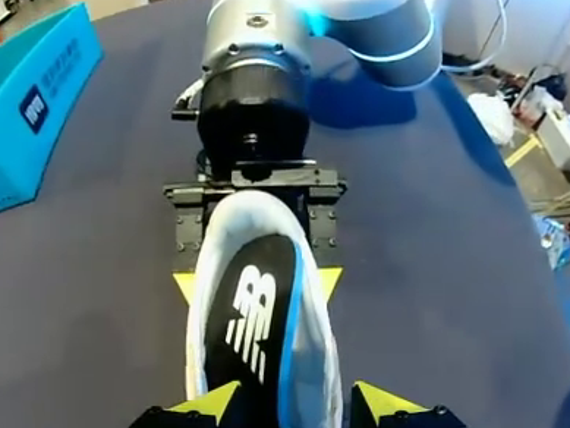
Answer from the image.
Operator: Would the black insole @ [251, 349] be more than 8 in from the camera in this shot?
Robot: No
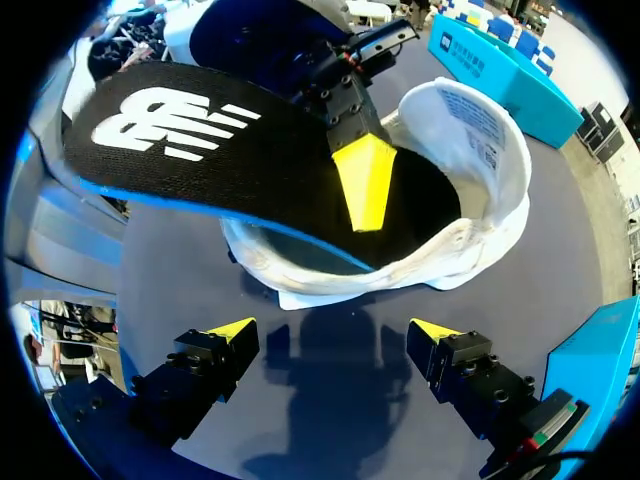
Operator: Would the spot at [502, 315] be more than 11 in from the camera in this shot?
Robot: No
